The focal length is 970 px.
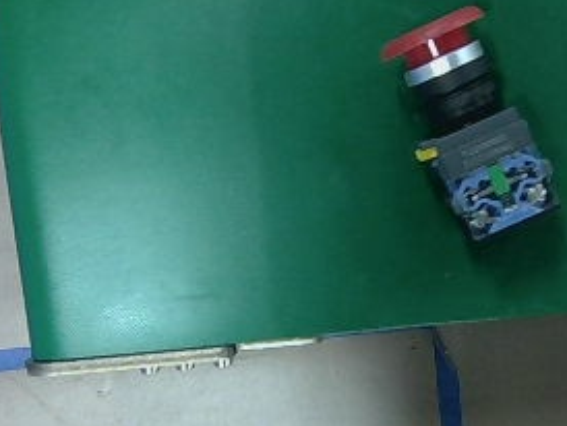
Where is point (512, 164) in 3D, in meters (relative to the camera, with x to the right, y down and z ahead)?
(0.084, -0.018, 0.352)

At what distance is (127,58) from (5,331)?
157 millimetres

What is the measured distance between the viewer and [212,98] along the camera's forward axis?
14.96 inches

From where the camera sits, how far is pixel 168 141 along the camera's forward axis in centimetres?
38.3

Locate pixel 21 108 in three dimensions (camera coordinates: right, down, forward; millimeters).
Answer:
(-99, -40, 386)

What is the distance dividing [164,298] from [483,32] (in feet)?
0.531

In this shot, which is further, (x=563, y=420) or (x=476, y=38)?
(x=563, y=420)

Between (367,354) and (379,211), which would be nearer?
(379,211)

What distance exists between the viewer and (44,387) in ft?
1.525

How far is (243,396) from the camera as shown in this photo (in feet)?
1.497

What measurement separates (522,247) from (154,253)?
145 millimetres

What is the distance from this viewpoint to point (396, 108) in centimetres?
37.4

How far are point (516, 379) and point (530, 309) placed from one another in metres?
0.081

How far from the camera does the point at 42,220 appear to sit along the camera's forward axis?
0.389m

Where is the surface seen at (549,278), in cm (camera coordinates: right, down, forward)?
(10.5, 2.6, 37.3)

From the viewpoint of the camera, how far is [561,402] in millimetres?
443

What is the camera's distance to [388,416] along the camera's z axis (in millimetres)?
451

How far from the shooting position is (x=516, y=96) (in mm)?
370

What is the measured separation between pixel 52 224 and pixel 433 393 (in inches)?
7.40

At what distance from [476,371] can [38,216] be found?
0.678 feet
